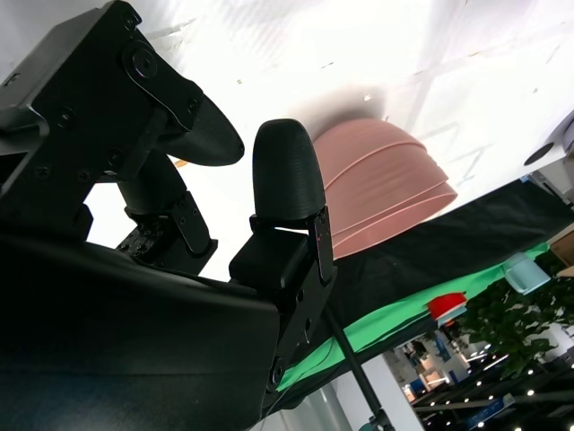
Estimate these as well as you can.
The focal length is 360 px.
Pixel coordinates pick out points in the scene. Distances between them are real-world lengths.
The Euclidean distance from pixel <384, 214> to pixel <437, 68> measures 15.0 cm.
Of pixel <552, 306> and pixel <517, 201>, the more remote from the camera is pixel <552, 306>.
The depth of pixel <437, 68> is 31.3 cm.
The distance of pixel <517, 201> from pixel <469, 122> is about 63.1 cm.
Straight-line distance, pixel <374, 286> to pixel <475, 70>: 56.9 cm.
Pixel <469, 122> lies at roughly 42.9 cm from the camera.
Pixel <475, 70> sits 34.6 cm from the camera.
